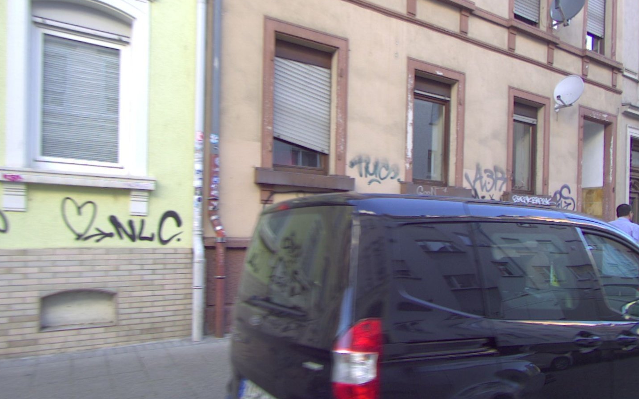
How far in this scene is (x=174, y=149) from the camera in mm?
5340

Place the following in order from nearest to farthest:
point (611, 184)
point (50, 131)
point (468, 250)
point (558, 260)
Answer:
1. point (468, 250)
2. point (558, 260)
3. point (50, 131)
4. point (611, 184)

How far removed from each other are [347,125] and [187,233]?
281 centimetres

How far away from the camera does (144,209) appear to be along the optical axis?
5.15 meters

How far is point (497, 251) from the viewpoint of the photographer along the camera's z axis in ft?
7.42

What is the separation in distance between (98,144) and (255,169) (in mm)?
1853

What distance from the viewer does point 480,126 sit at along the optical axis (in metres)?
8.15

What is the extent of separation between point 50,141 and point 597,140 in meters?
11.2

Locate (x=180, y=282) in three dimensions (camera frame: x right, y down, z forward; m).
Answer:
(-1.67, 0.97, 5.22)

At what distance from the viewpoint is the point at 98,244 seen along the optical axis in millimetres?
4857

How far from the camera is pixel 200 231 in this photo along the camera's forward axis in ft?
17.9

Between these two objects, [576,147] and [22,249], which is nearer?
[22,249]

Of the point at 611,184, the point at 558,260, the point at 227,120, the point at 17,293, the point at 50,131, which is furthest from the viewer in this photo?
the point at 611,184

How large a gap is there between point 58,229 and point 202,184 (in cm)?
162

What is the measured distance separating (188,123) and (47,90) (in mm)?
1505

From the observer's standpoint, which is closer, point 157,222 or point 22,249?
point 22,249

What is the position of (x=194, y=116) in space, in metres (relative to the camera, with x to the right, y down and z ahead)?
(-1.50, -0.96, 5.37)

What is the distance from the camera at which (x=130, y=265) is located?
4925mm

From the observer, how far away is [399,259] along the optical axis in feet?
6.12

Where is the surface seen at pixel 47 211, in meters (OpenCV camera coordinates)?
(-2.86, 0.12, 4.65)

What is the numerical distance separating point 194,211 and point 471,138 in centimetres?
515

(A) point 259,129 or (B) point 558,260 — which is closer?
(B) point 558,260

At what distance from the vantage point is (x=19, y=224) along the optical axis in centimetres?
451
